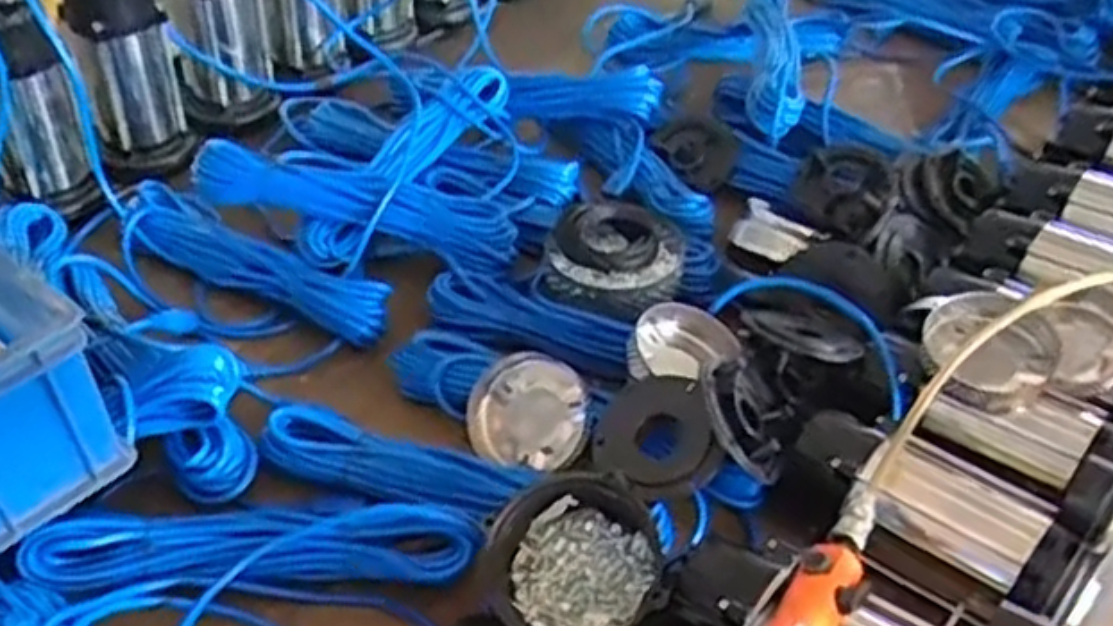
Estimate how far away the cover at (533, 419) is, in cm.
93.7
